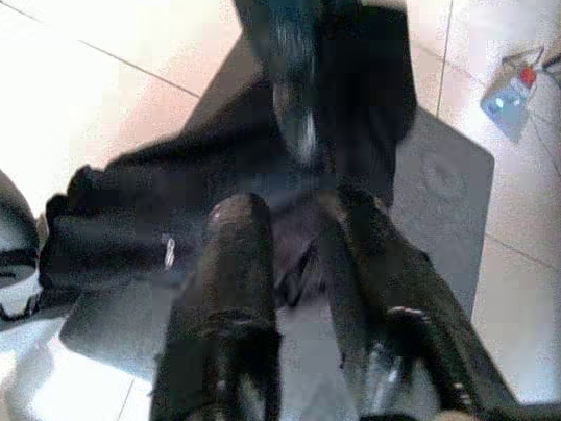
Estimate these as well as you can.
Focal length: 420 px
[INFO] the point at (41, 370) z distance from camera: 670 mm.
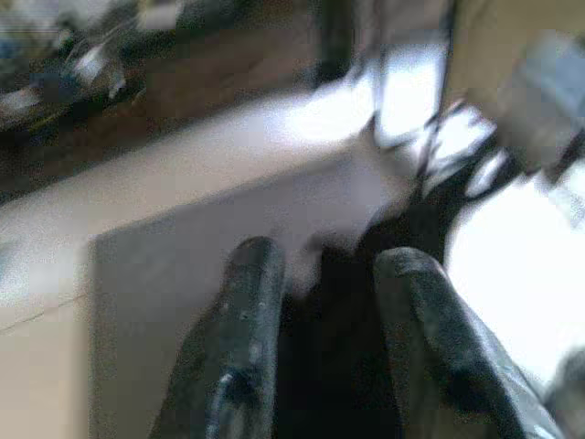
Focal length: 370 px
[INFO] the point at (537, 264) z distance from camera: 893 mm.
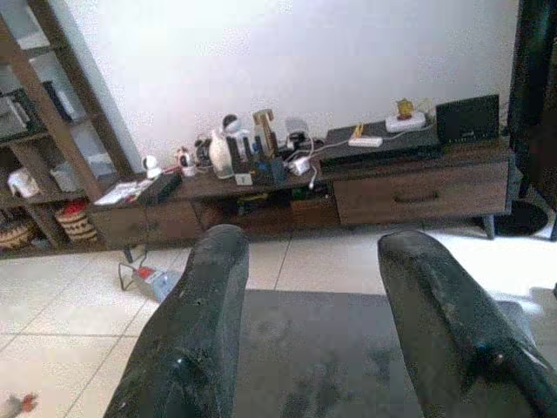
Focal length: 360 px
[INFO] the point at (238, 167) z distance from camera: 1223 mm.
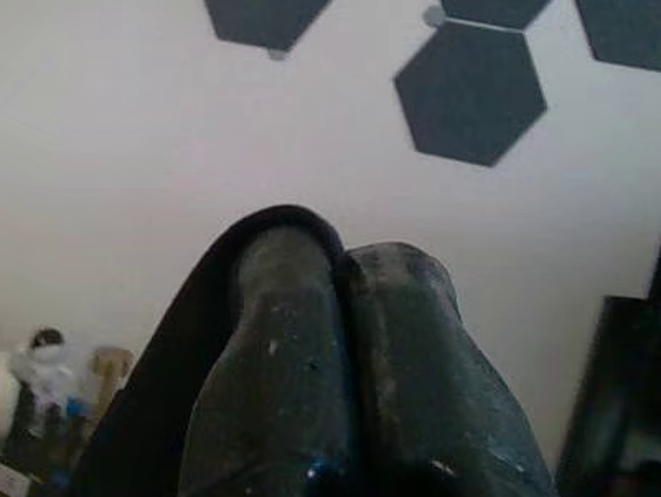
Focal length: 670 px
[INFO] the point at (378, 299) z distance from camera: 79 mm.
